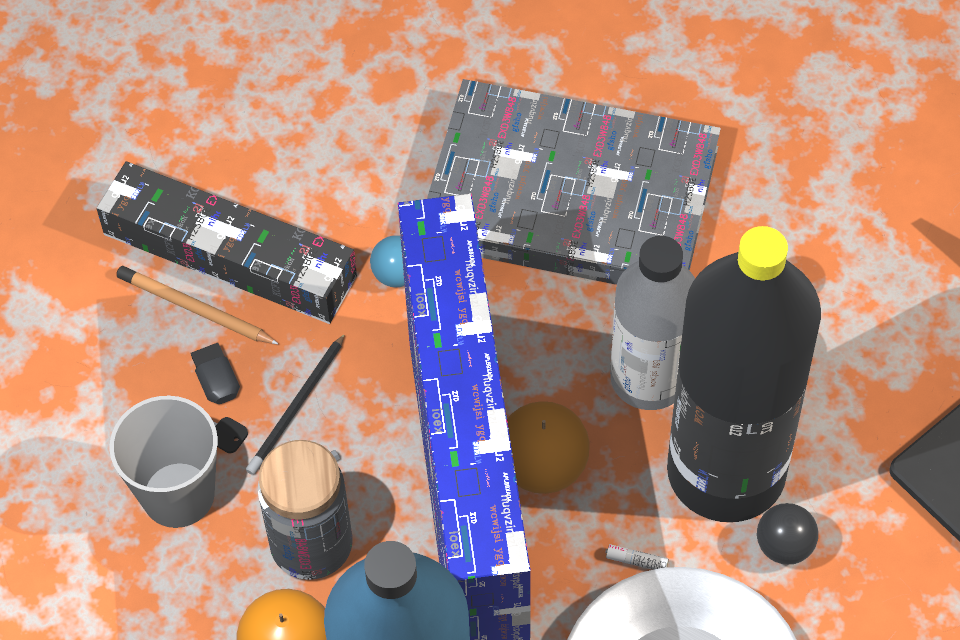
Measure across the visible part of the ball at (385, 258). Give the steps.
Physical size ≈ 3.6 cm
Edge pixels: (384, 238), (388, 285)
Size in pixels = √((388 - 384)² + (285 - 238)²) = 47 px
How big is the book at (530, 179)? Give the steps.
Physical size ≈ 20.9 cm
Edge pixels: (438, 162), (702, 212)
Size in pixels = √((702 - 438)² + (212 - 162)²) = 269 px
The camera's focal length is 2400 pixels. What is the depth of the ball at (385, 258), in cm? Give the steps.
Depth = focal length · physical size / size in pixels = 2400 · 3.6 / 47 = 183.8 cm
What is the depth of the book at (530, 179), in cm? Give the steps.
Depth = focal length · physical size / size in pixels = 2400 · 20.9 / 269 = 186.5 cm
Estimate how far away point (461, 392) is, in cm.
157.0
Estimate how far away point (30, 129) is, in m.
1.923
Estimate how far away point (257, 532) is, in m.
1.744
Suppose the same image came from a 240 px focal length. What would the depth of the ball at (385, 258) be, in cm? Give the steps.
Depth = focal length · physical size / size in pixels = 240 · 3.6 / 47 = 18.4 cm
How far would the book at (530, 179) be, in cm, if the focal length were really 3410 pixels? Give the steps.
Depth = focal length · physical size / size in pixels = 3410 · 20.9 / 269 = 264.9 cm
